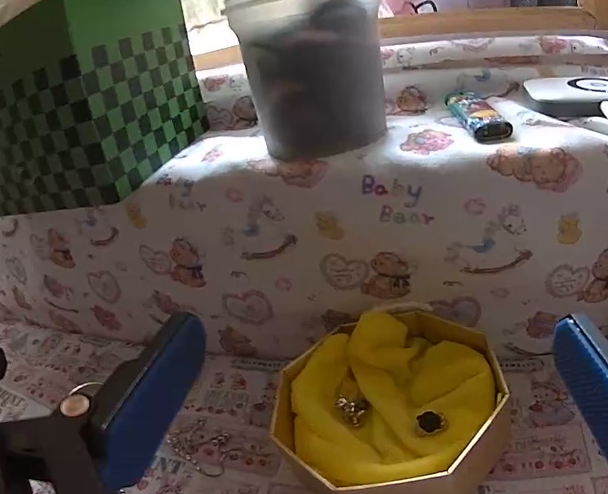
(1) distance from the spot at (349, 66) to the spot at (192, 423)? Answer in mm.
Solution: 240 mm
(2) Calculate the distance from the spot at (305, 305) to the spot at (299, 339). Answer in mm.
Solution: 32 mm
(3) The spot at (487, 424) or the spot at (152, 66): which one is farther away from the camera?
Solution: the spot at (152, 66)
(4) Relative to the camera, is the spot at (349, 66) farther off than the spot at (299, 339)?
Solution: no
